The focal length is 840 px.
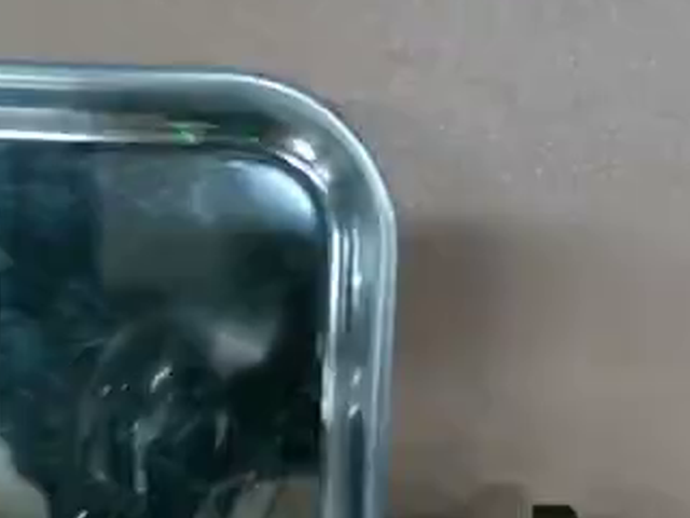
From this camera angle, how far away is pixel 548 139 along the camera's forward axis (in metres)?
0.15

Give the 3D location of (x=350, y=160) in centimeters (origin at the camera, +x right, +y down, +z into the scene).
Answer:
(0.1, -1.7, 14.6)

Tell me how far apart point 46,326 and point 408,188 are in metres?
0.07

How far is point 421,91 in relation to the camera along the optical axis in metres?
0.15

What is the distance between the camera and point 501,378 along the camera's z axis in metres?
0.16

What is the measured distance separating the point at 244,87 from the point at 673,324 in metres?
0.09

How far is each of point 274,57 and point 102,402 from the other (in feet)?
0.23

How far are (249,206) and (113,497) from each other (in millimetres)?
57

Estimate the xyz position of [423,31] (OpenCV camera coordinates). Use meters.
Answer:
(0.015, -0.043, 0.154)

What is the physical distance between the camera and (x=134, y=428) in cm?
15.1

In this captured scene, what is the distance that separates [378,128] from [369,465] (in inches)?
2.42

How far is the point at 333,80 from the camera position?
0.513ft

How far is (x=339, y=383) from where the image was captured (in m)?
0.15

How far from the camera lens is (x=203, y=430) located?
151 mm

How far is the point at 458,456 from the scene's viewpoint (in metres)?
0.16

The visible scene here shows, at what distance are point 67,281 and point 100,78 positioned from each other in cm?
3.6

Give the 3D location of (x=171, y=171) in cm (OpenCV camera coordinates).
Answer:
(-3.0, -1.5, 14.8)

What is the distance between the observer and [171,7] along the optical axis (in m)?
0.16
